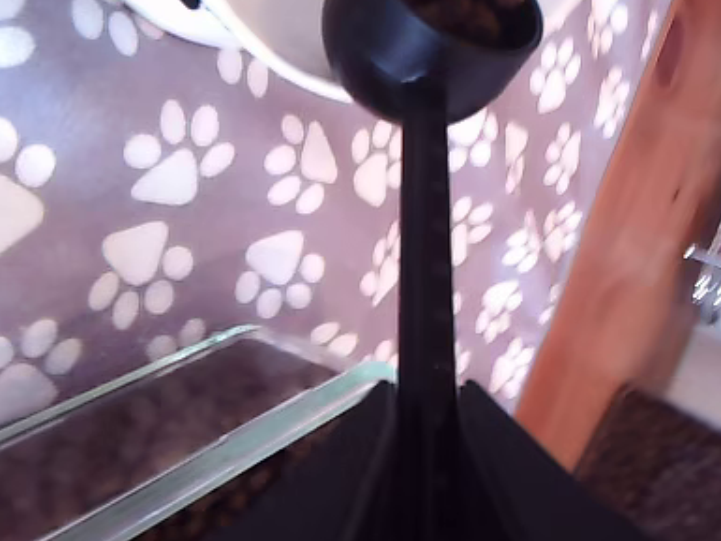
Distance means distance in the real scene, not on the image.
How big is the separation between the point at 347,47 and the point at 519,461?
0.104 m

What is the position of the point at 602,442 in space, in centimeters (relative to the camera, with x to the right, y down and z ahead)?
(15.8, 11.3, 55.3)

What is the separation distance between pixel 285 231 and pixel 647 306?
352mm

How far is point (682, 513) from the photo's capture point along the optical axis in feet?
1.679

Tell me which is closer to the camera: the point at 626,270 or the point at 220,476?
the point at 220,476

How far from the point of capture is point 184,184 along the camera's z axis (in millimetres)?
240

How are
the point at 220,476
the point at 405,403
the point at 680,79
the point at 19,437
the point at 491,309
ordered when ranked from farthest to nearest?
the point at 680,79
the point at 491,309
the point at 19,437
the point at 220,476
the point at 405,403

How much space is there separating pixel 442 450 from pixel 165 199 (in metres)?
0.148

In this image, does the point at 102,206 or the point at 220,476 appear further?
the point at 102,206

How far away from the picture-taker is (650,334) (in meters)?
0.574

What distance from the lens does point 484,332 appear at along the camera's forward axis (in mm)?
399

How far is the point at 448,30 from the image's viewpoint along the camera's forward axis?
173 mm

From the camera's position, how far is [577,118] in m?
0.393

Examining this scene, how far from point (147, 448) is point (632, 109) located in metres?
0.322

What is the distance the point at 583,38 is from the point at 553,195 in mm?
75

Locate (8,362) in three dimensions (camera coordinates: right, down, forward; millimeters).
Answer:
(-89, 23, 224)

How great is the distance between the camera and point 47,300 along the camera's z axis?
22.6cm

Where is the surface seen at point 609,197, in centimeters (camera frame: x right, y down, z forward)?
(13.6, -4.0, 45.4)

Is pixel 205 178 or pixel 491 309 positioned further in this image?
pixel 491 309

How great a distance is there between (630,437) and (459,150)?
11.81 inches

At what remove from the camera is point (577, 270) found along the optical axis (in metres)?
0.456

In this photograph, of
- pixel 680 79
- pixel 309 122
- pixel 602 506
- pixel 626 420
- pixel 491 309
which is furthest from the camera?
pixel 626 420

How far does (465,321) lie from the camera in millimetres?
383
